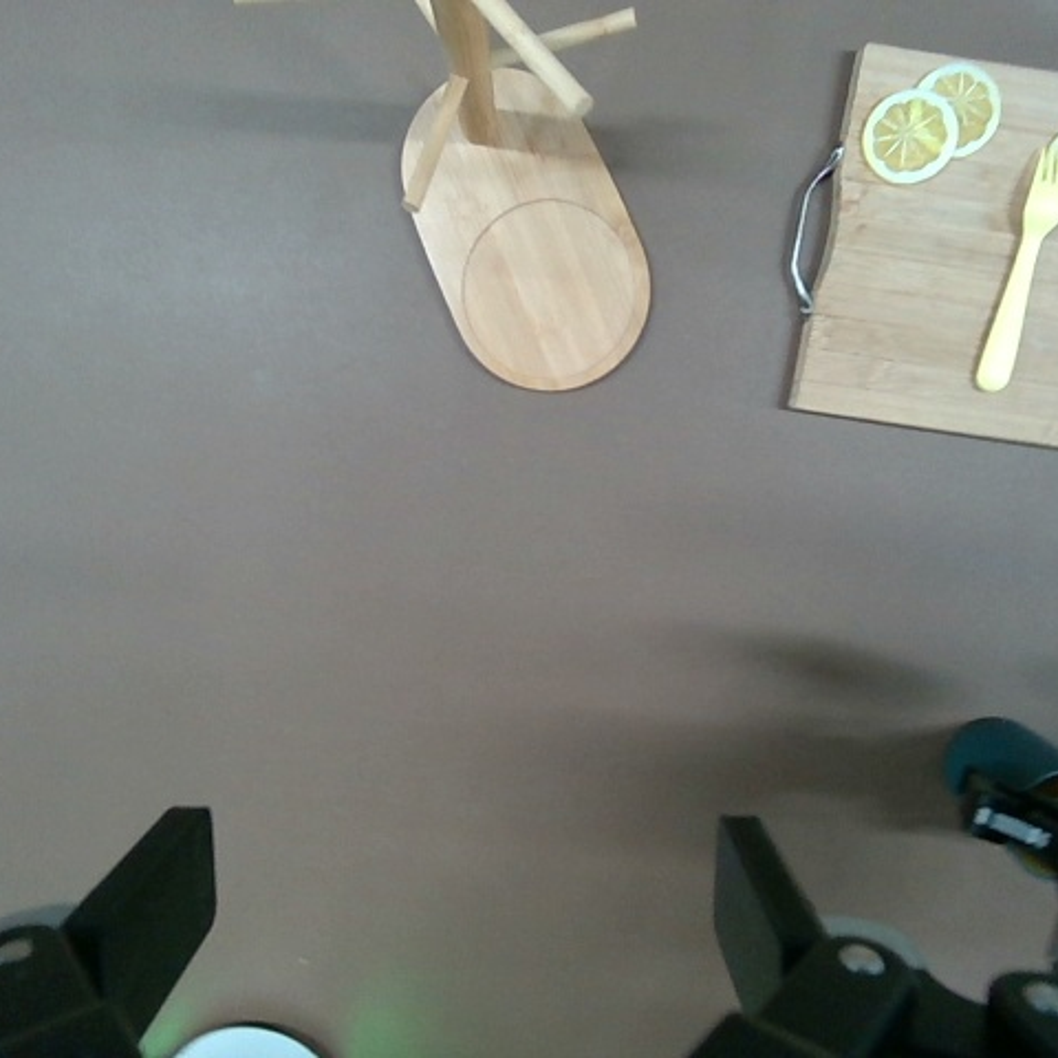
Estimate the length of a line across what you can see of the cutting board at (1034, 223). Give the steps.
Physical span ~ 23.7 cm
Endpoints: (1003, 438), (1057, 74)
Apparent span = sqrt((1057 - 1003)**2 + (438 - 74)**2) = 368 px
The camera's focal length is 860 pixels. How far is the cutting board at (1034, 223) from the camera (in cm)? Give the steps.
Depth = focal length * physical span / apparent span = 860 * 23.7 / 368 = 55.4 cm
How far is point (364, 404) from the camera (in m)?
0.609
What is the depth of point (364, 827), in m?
0.670
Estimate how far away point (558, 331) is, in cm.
59.1
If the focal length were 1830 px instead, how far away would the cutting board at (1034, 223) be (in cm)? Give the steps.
Depth = focal length * physical span / apparent span = 1830 * 23.7 / 368 = 117.9 cm
